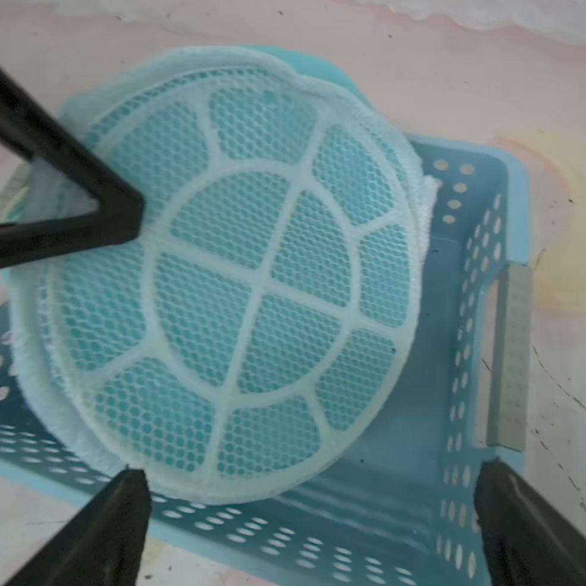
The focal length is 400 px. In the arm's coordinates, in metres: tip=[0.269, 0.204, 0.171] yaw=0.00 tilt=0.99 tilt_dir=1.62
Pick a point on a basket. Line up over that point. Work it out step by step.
Basket: pixel (367, 538)
Spot straight below the gripper: (330, 498)
Error right in the picture ≈ 0.020 m
Error up in the picture ≈ -0.018 m
Picture right, in the arm's axes = (cos(yaw), sin(yaw)) = (cos(0.00), sin(0.00)) = (1.000, 0.000)
Picture up, in the arm's axes = (-sin(yaw), cos(yaw)) = (0.000, 1.000)
Move = error right * picture right + error up * picture up = 0.020 * (1.000, 0.000) + (-0.018) * (0.000, 1.000) = (0.020, -0.018) m
Target = tip + move = (0.269, 0.204) + (0.020, -0.018) = (0.289, 0.186) m
Length of the move = sqrt(0.020^2 + (-0.018)^2) = 0.027 m
Lined up to begin with (within 0.02 m)? 0.027 >= 0.02, so no
